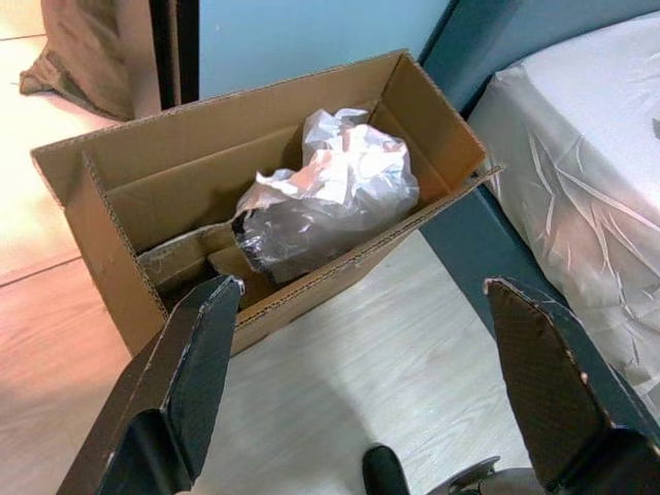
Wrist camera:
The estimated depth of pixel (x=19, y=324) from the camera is 621 millimetres.
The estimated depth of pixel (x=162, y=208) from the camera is 477 millimetres.
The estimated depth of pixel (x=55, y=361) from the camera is 612 millimetres.
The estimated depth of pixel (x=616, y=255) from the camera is 584 millimetres.
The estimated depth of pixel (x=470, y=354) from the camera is 843 millimetres.
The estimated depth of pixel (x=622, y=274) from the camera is 584 millimetres.
